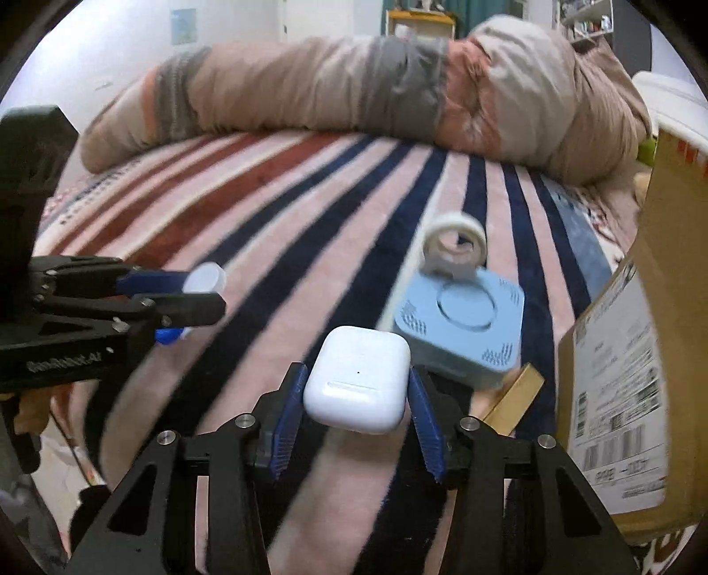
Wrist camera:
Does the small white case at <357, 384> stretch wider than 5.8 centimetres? no
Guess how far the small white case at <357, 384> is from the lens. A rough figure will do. 10 centimetres
